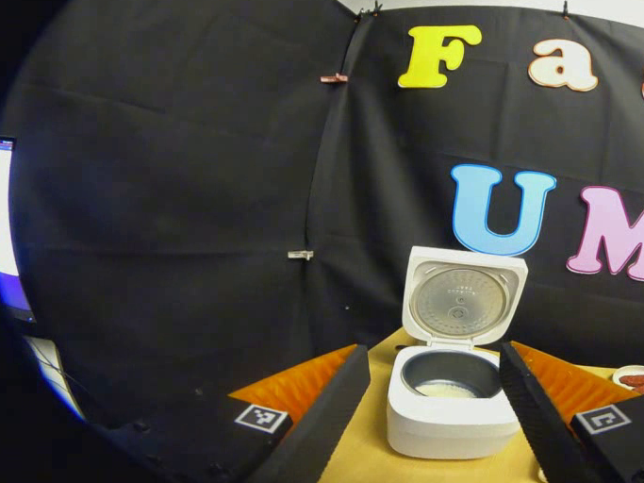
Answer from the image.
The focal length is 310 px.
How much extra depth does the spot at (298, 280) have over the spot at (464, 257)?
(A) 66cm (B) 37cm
A
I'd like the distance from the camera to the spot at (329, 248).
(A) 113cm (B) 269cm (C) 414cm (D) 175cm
A
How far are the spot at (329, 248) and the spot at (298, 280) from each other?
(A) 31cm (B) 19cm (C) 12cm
B
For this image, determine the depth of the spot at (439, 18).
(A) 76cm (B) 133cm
A
